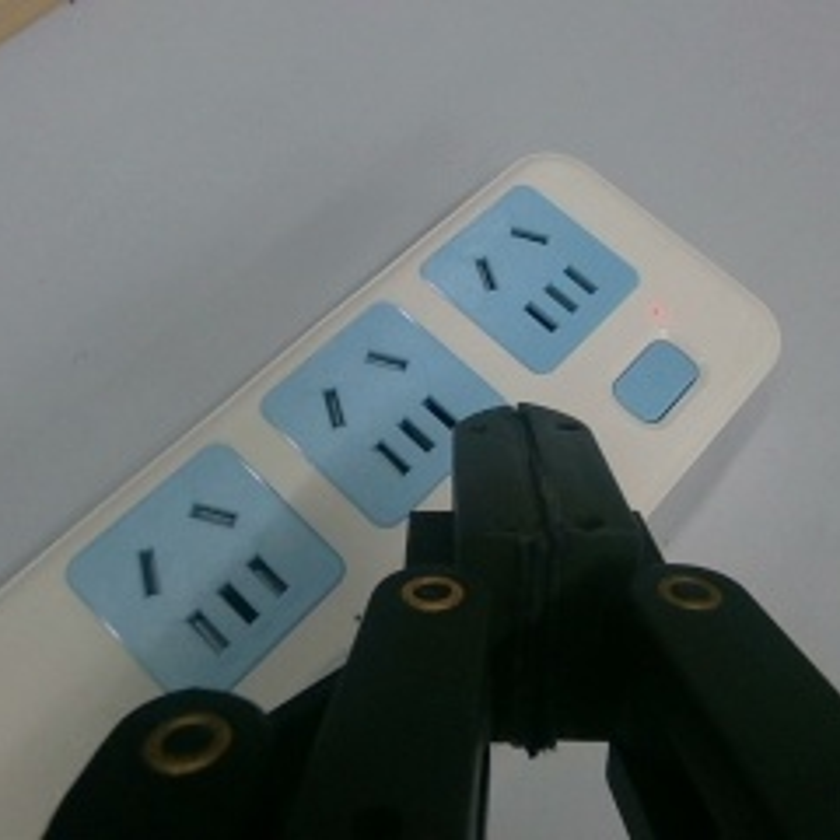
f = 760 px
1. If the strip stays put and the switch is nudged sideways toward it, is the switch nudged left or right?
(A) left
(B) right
A
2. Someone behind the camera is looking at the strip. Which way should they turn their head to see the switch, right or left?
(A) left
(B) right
B
